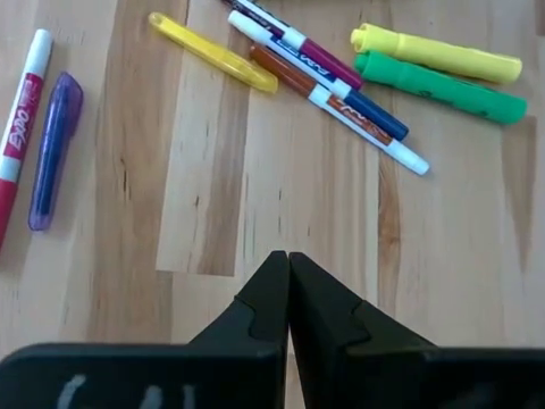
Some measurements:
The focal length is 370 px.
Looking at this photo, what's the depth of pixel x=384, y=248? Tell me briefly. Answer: Pixel x=384, y=248 sits about 231 mm away.
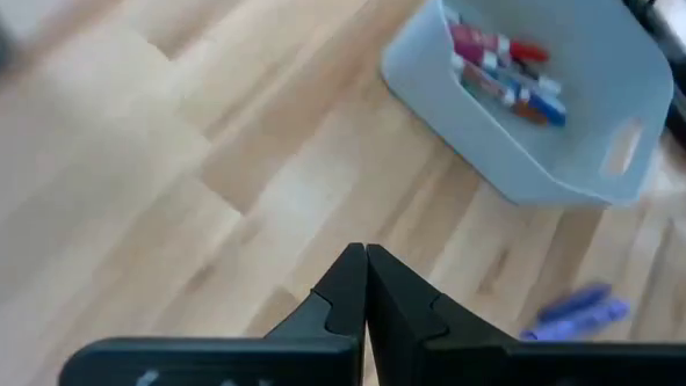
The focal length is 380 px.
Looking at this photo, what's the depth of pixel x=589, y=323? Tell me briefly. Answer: Pixel x=589, y=323 sits about 324 mm away.
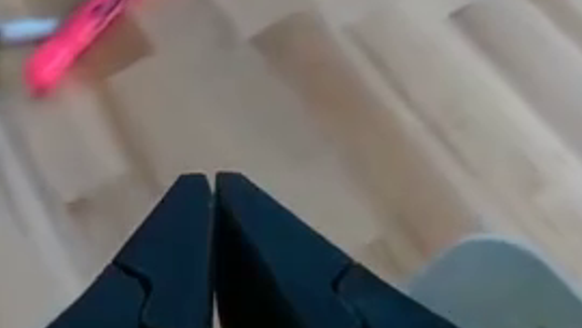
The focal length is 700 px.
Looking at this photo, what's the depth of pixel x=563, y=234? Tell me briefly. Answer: Pixel x=563, y=234 sits about 334 mm away.
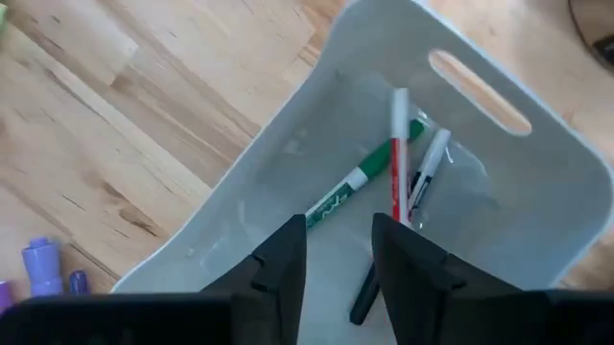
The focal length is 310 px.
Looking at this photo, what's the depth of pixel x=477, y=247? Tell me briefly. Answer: Pixel x=477, y=247 sits about 196 mm away.
